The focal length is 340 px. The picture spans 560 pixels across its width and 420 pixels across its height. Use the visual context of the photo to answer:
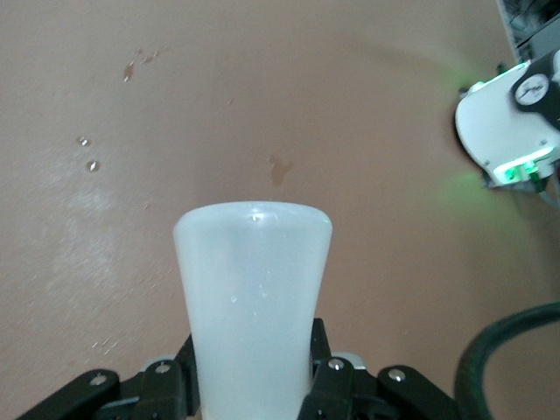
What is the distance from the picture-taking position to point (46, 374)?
0.270 m

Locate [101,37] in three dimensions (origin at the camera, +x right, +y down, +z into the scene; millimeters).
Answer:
(-197, -190, 366)

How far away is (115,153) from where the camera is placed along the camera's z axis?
13.33 inches

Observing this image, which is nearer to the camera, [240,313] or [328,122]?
[240,313]

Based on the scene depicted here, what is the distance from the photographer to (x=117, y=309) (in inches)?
11.91

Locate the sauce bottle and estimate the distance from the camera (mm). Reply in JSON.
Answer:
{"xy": [252, 298], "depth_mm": 125}

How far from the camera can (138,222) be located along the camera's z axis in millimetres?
329

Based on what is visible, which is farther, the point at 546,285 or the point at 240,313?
the point at 546,285

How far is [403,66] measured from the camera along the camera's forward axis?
555 mm

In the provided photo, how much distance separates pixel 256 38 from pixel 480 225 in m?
0.433

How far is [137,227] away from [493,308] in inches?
19.23

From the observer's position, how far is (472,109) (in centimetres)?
53.3

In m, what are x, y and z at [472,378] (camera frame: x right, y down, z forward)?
(0.049, 0.043, 0.086)

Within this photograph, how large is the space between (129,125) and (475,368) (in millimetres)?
360

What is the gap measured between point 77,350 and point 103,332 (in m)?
0.023

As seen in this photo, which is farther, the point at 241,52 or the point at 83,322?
the point at 241,52

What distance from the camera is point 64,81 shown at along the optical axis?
0.338 metres

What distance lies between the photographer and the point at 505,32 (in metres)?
0.720
